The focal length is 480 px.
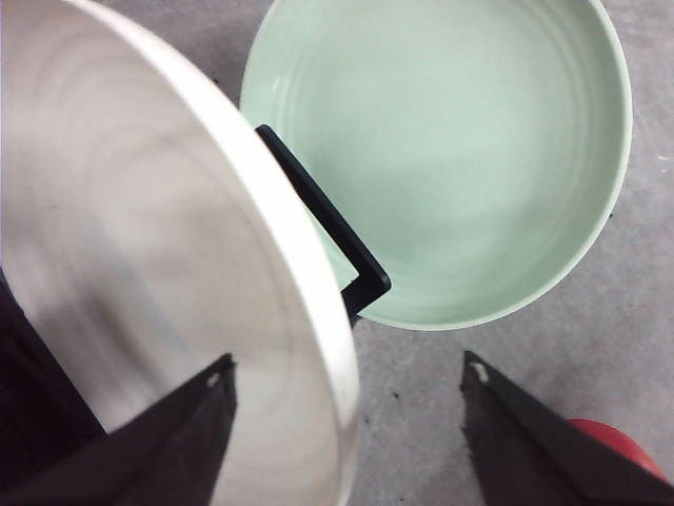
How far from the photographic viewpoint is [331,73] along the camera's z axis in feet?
0.91

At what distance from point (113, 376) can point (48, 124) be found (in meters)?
0.12

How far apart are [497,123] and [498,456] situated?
7.34 inches

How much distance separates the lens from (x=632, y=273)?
15.65 inches

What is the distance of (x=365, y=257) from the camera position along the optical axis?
24.2cm

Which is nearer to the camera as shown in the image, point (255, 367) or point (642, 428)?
point (255, 367)

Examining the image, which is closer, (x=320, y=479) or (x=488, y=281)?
(x=320, y=479)

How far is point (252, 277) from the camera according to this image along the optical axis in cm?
15.2

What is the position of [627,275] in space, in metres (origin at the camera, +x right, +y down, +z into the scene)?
(0.227, 0.019, 0.395)

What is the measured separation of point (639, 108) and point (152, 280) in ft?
1.59

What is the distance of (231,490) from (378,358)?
14.1cm

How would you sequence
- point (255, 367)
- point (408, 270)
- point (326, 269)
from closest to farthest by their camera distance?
point (326, 269) < point (255, 367) < point (408, 270)

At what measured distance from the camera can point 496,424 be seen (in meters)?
0.10

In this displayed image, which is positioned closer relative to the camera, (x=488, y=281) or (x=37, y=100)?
(x=37, y=100)

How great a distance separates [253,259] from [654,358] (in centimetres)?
35.9

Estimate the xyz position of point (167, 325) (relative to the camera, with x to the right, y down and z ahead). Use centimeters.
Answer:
(-7.9, 3.2, 20.8)

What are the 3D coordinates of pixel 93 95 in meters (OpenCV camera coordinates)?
(-0.085, -0.052, 0.160)

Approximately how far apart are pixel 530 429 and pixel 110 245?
18.7 centimetres

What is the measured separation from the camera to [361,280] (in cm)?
25.4

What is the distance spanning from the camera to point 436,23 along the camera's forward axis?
0.813 feet

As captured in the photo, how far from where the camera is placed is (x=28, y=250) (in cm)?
23.4

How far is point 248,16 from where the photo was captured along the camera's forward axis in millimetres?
367

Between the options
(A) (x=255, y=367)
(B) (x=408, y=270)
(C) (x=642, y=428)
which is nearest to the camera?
(A) (x=255, y=367)
